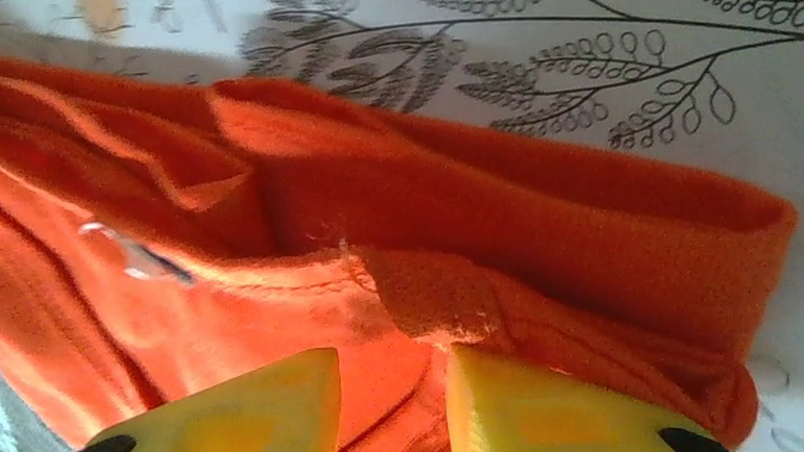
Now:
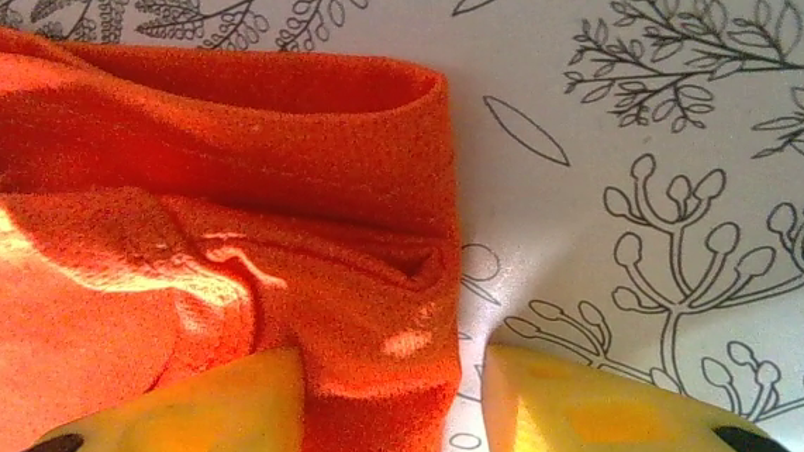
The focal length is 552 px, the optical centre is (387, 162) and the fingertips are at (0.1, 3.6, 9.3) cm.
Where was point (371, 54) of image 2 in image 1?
[720, 170]
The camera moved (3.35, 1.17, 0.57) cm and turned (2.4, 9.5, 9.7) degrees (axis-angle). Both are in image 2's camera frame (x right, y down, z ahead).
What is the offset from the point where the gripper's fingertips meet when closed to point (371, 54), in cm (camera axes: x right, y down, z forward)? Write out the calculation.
Same point in image 1: (720, 170)
Lens distortion: small
With the camera's turn undone = (720, 170) rotated by (-2.4, -9.5, -9.7) degrees = (605, 147)
Shift in x = 605 - 371 = 234 px
Pixels from centre = 605 - 387 = 218 px
Depth = (focal length * move right - pixels from centre * move ahead) / shift = (552 * 3.35 - 218 * 0.57) / 234 = (1849.2 - 124.26) / 234 = 1724.94 / 234 = 7.4 cm
Right of the camera = (x - centre x) * depth / focal length = (371 - 387) * 7.4 / 552 = -0.2 cm
Down from the camera = (y - centre y) * depth / focal length = (54 - 162) * 7.4 / 552 = -1.4 cm
Offset = (right, down, depth) - fingertips = (-0.2, -1.4, 7.4) - (0.1, 3.6, 9.3) = (-0.3, -5.0, -1.9) cm
Between the fingers? no
